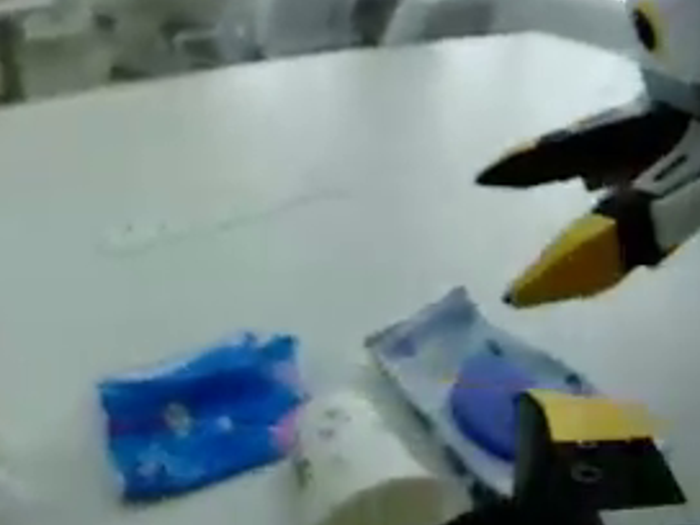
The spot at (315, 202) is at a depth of 23.8 in.
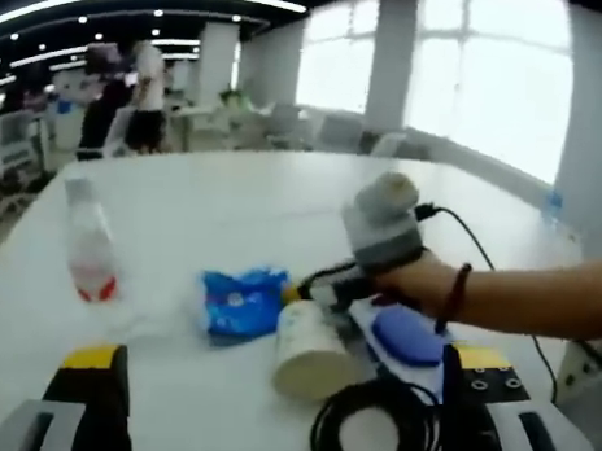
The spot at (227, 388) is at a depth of 8.4 in.
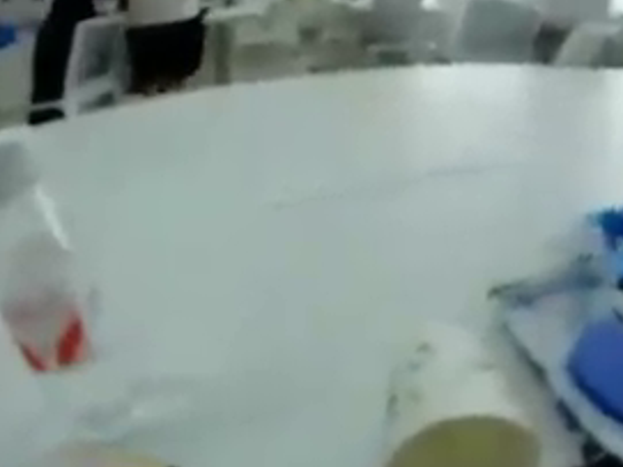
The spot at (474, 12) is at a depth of 87.1 in.
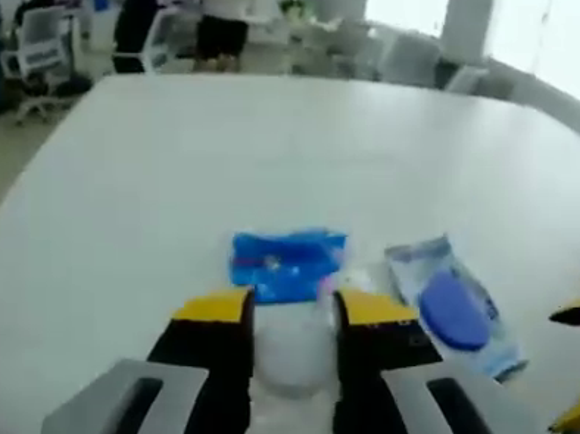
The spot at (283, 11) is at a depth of 115.8 in.
